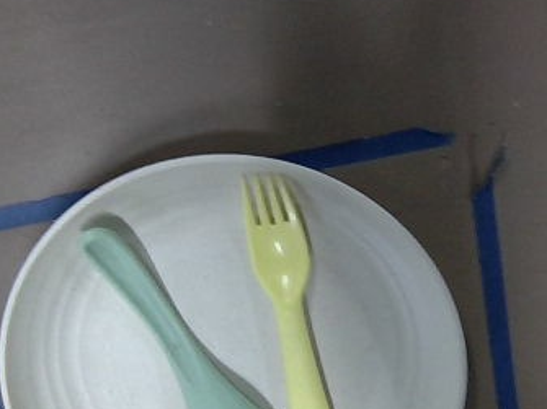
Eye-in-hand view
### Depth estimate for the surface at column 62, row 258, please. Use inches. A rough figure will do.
About 13 in

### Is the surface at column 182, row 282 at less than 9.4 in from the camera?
Nope

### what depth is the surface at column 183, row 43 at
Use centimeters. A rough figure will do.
About 32 cm

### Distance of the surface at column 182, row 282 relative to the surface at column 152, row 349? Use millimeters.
About 35 mm

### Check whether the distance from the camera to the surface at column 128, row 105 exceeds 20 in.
Nope

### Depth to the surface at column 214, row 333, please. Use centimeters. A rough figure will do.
About 35 cm

